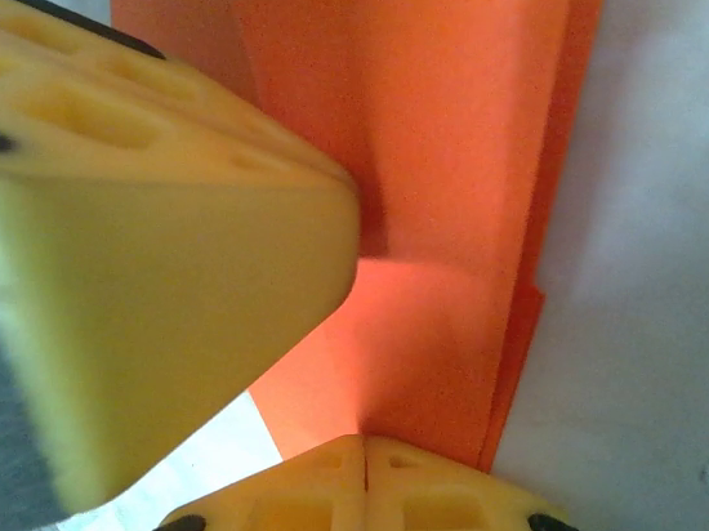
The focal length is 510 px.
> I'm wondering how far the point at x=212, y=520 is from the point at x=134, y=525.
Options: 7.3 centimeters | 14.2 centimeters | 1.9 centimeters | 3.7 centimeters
14.2 centimeters
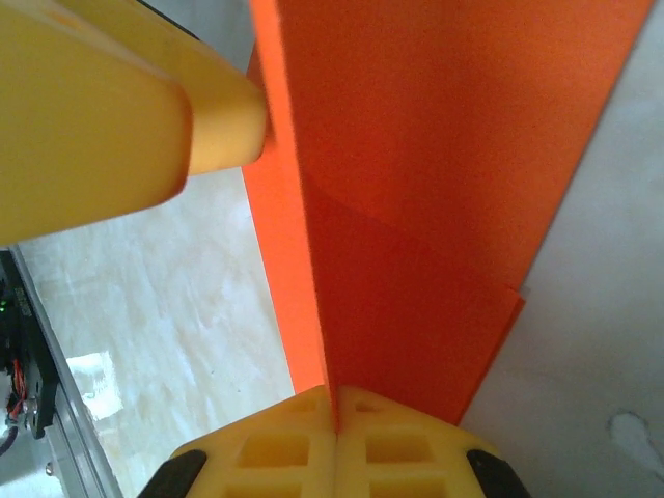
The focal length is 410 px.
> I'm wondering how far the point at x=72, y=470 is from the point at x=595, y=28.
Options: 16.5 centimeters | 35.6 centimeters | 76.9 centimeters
35.6 centimeters
